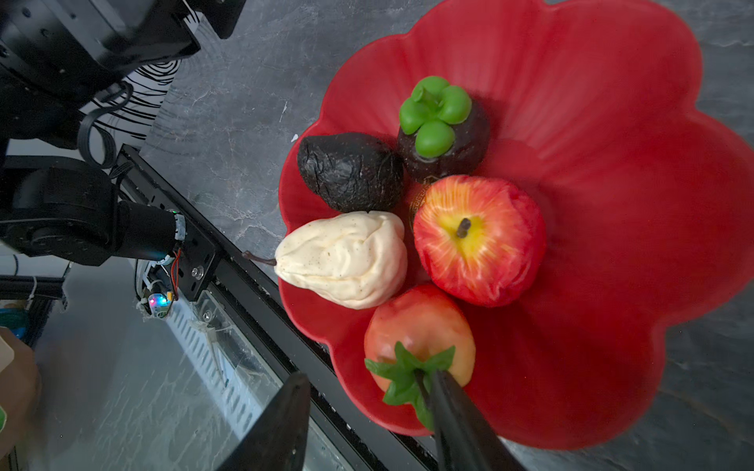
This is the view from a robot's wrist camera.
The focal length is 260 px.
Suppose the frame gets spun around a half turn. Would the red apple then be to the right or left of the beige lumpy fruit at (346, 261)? left
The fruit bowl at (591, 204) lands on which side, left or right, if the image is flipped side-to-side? left
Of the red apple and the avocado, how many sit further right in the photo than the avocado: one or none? one
